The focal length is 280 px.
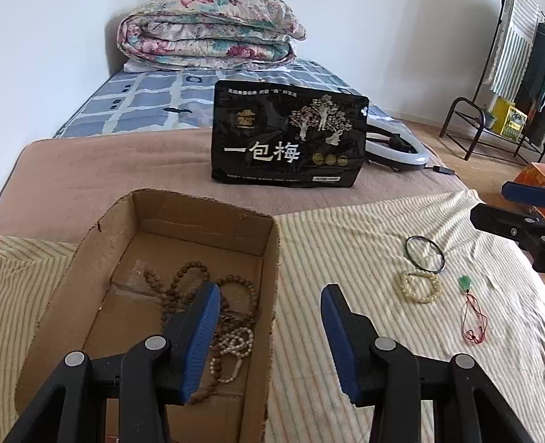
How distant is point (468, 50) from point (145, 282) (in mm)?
2522

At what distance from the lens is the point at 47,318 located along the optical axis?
157mm

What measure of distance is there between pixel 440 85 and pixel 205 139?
2094mm

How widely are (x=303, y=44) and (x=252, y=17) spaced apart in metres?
0.671

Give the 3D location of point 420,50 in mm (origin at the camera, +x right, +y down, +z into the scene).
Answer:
(1050, -1198, 1503)

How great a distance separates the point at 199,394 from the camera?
0.636 ft

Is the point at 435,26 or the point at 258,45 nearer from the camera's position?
the point at 258,45

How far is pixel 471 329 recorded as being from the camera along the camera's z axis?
0.909 ft

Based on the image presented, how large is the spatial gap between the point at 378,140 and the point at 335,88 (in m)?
0.539

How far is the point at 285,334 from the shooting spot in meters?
0.254

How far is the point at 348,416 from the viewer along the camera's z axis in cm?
19.9

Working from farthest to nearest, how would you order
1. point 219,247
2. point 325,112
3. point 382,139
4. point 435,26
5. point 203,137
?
point 435,26
point 382,139
point 203,137
point 325,112
point 219,247

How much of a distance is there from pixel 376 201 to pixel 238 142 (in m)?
0.243

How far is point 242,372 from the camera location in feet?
0.711

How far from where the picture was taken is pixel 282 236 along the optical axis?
13.76 inches

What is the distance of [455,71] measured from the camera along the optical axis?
1.627 metres

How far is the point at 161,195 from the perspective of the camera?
0.278 metres

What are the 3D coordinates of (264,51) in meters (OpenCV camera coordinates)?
(-0.029, -0.685, 0.983)

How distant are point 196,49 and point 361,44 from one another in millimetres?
1106

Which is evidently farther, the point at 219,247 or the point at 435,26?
the point at 435,26

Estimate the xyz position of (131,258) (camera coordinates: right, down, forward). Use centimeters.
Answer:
(-15.2, 4.1, 27.4)

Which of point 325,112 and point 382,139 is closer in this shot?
point 325,112

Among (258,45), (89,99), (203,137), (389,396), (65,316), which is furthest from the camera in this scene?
(258,45)
